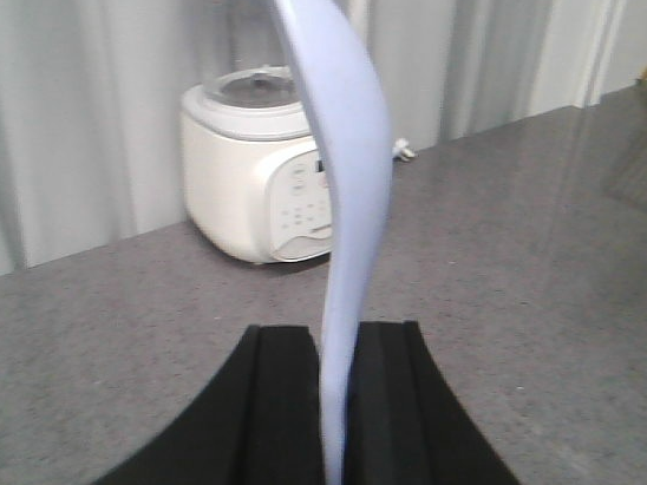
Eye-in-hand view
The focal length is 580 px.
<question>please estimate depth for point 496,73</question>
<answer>992 mm</answer>
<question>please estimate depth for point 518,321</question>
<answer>602 mm</answer>
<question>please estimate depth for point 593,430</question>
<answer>492 mm</answer>
